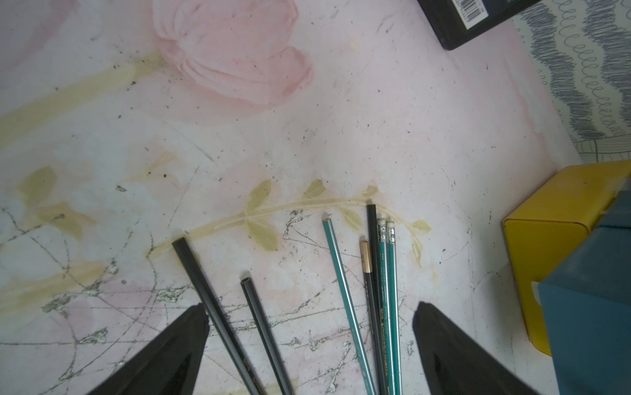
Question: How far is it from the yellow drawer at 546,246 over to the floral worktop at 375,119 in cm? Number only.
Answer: 24.8

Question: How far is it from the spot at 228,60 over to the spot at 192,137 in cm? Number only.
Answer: 5.8

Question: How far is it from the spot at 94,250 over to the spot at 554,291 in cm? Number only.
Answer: 31.8

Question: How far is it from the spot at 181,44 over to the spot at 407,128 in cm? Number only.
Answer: 20.4

